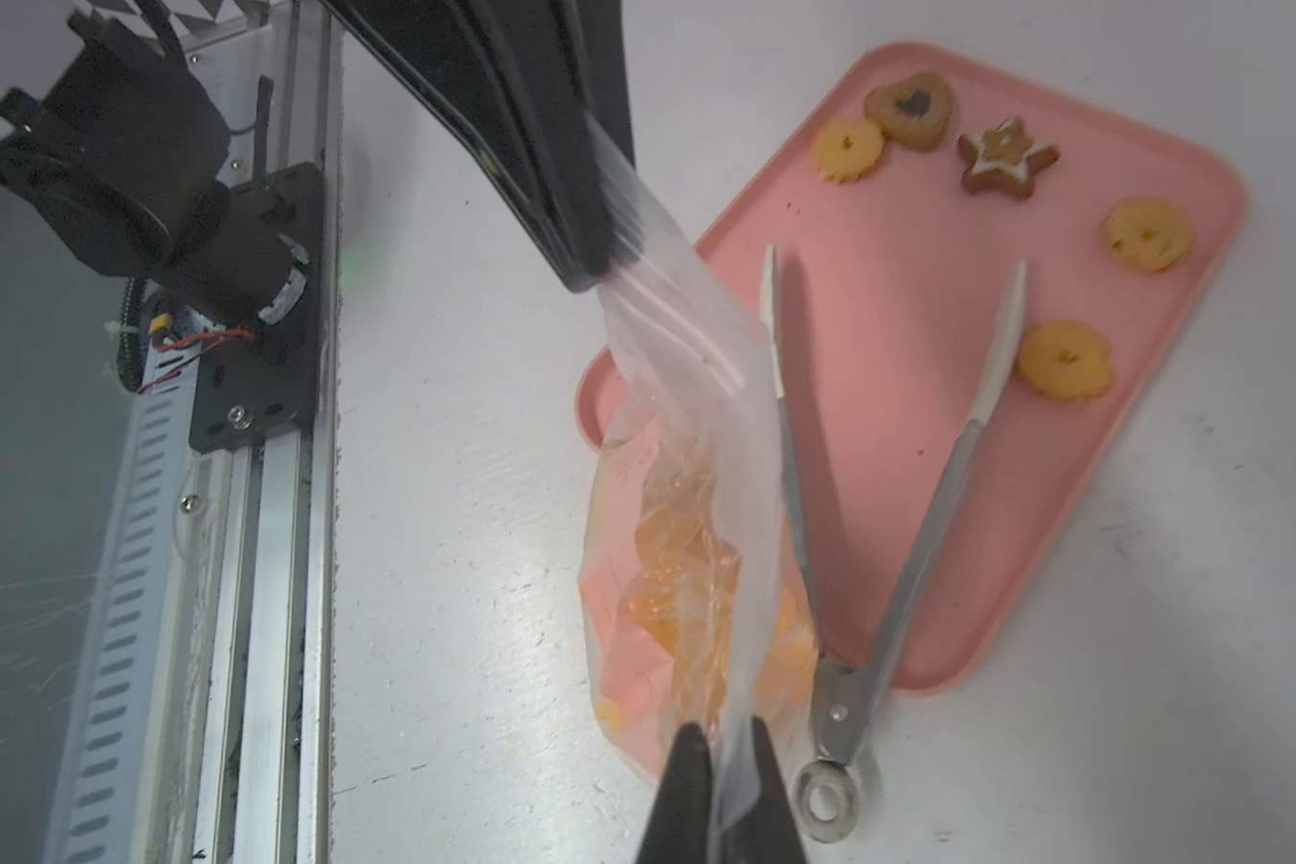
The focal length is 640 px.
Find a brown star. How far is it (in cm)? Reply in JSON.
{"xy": [1009, 150], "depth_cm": 34.6}
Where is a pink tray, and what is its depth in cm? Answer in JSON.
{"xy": [1106, 434], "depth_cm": 28.3}
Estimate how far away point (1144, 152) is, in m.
0.351
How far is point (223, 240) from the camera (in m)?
0.345
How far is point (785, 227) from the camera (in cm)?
36.6
